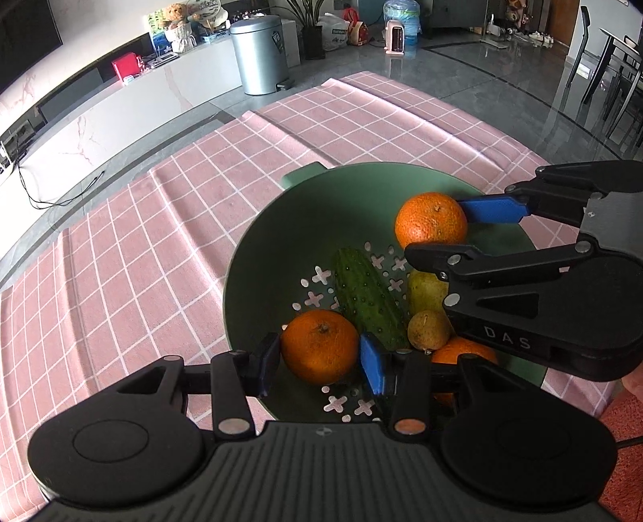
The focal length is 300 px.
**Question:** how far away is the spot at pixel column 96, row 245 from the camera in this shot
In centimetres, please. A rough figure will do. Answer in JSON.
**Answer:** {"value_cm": 29}

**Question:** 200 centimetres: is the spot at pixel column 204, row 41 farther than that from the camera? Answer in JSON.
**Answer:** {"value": false}

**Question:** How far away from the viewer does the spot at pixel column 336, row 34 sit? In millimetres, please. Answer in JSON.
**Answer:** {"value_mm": 1544}

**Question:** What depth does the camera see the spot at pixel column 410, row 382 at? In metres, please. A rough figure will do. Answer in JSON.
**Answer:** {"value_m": 0.08}

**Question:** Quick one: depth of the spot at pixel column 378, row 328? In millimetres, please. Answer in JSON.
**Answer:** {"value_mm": 178}

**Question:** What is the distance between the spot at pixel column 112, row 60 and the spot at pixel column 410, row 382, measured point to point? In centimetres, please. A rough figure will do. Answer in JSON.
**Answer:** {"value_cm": 182}

